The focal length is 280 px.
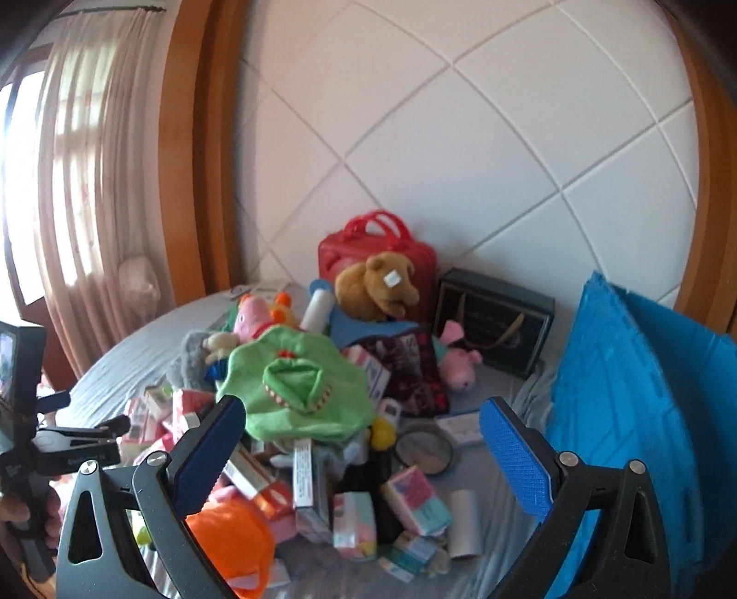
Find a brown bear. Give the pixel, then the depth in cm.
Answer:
(376,286), 49.3 cm

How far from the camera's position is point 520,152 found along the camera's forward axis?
1.676 feet

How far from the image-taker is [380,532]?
0.905ft

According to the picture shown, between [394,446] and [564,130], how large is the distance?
2.486ft

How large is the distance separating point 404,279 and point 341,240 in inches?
9.53

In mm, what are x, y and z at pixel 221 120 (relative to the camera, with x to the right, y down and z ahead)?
(-460, -626, 675)

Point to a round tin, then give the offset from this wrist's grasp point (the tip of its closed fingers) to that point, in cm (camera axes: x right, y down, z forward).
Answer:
(426,447), offset (10.1, 18.0, 28.9)

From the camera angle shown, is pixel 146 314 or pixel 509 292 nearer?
pixel 509 292

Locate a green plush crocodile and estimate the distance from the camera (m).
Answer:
[295, 383], 0.355 m

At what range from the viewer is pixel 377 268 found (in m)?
0.479

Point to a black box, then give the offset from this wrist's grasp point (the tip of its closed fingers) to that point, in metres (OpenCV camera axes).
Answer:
[495, 318], offset (0.280, -0.026, 0.431)

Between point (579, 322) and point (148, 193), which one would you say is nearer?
point (579, 322)

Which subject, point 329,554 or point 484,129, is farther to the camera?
point 484,129

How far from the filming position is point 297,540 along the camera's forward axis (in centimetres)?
27.0

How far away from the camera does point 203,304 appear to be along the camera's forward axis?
80.6cm

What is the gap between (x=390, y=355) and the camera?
49.3 cm

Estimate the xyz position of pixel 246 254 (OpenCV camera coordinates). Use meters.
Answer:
(-0.432, -0.219, 0.967)

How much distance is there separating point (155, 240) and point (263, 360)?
1.279 metres

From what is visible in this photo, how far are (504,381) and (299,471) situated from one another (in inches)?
19.26

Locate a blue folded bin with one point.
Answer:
[622, 415]

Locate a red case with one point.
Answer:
(369, 249)

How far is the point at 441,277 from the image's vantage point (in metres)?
0.615

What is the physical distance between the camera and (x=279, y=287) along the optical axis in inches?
35.85
